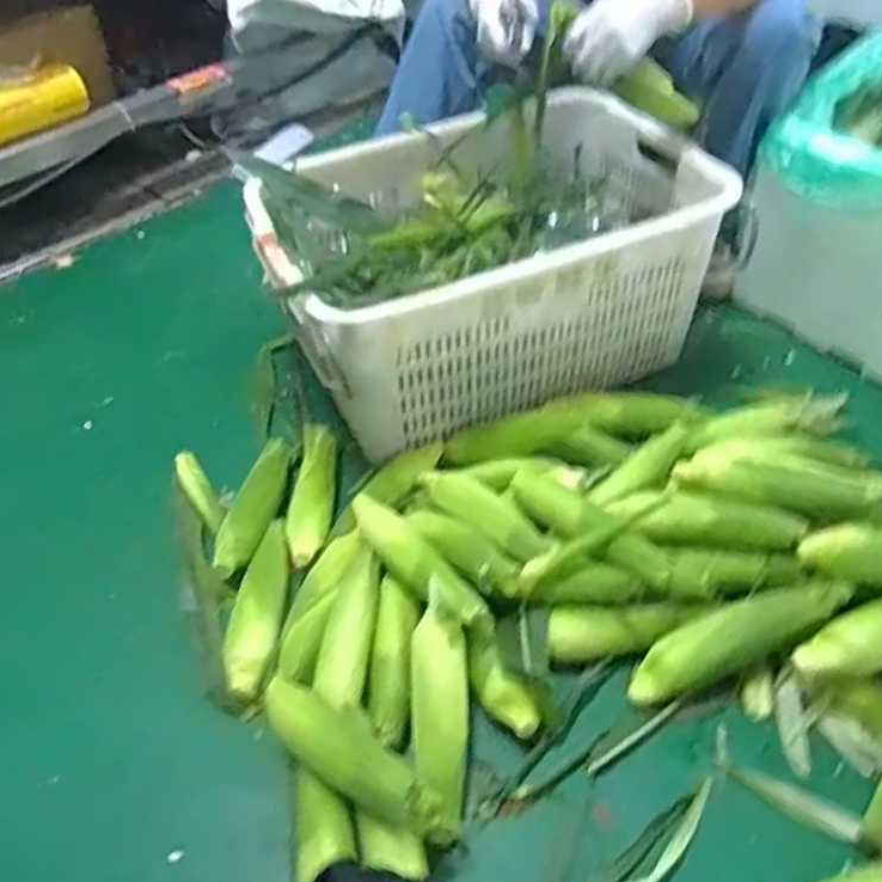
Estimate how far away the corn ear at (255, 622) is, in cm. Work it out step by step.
Edge pixels: (281, 518), (238, 700)
Actual span ~ 22.7 cm
Span in pixels = sqrt((281 - 238)**2 + (700 - 518)**2) = 187 px
Focal length ~ 790 px
Depth = focal length * actual span / span in pixels = 790 * 22.7 / 187 = 95.9 cm
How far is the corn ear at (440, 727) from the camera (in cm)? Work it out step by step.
Edge pixels: (439, 598), (442, 829)
Actual span ~ 24.6 cm
Span in pixels = sqrt((442 - 439)**2 + (829 - 598)**2) = 231 px
Depth = focal length * actual span / span in pixels = 790 * 24.6 / 231 = 84.1 cm
